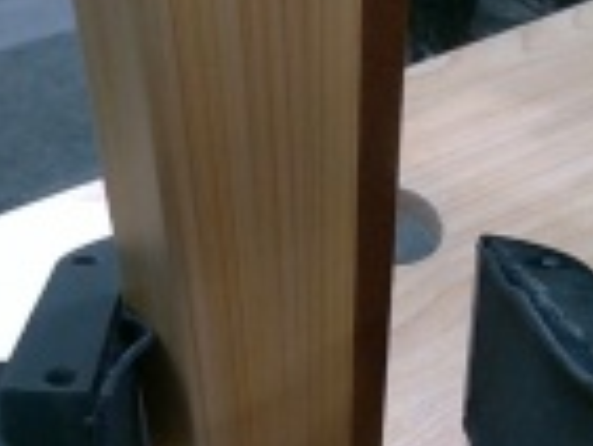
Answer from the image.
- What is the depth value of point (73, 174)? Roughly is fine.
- 1.4 metres
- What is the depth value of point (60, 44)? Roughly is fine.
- 1.6 metres
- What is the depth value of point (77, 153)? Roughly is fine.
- 1.4 metres
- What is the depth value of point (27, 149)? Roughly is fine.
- 1.4 metres
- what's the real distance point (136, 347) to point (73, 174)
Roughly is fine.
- 1.3 metres
